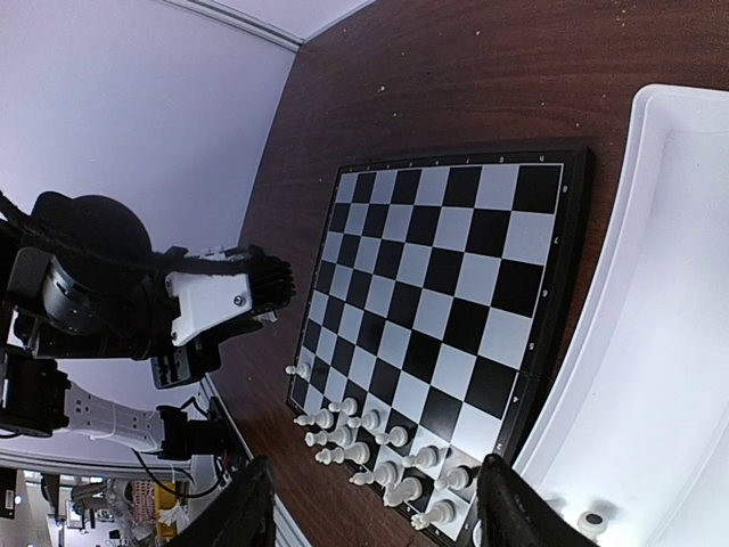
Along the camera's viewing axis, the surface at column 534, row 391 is 202 millimeters out.
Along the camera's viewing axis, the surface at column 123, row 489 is 891 millimeters out.
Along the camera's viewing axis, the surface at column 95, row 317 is 164 millimeters out.
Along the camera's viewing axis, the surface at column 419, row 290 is 291 millimeters out.
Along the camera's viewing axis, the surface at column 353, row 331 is 346 millimeters out.
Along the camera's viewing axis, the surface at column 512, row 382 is 214 millimeters out.
